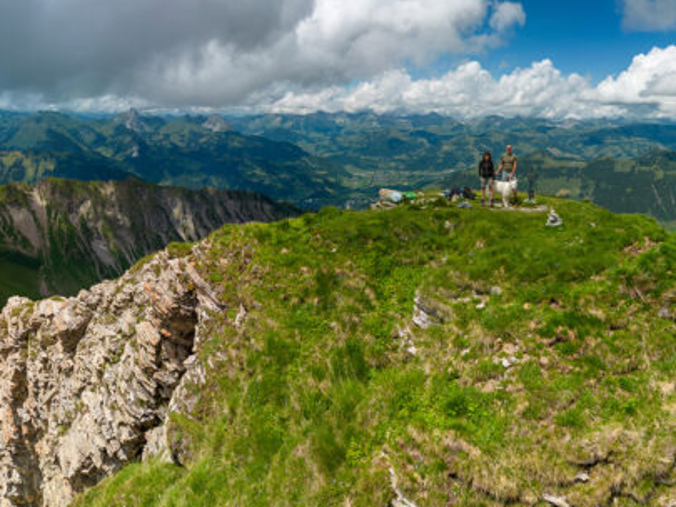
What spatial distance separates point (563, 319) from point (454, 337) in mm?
5366

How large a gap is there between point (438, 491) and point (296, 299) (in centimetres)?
1276

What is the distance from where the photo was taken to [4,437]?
177 ft

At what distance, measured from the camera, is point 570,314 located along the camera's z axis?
26.2 meters

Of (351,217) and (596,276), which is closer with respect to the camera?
(596,276)

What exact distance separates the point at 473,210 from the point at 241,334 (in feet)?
50.3

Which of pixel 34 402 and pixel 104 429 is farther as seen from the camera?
pixel 34 402

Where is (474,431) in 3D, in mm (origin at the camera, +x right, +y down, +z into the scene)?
(5888, 7595, 24259)

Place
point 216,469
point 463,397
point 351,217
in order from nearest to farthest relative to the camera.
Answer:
point 463,397
point 216,469
point 351,217

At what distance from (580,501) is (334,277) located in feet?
56.4

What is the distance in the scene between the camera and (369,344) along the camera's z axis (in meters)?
30.4

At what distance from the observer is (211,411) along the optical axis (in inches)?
1263

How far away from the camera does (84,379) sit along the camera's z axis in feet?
144

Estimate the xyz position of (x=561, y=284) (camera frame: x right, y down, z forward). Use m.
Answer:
(11.37, 1.62, 27.98)

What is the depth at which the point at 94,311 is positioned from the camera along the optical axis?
4866 cm

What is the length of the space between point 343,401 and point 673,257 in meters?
18.1

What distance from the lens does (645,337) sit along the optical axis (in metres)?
24.7

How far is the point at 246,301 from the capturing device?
3321 cm

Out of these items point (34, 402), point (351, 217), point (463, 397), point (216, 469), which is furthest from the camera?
point (34, 402)

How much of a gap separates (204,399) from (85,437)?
13.0 metres

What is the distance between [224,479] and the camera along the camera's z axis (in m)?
29.7

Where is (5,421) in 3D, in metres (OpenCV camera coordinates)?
(-23.38, 12.79, 54.07)
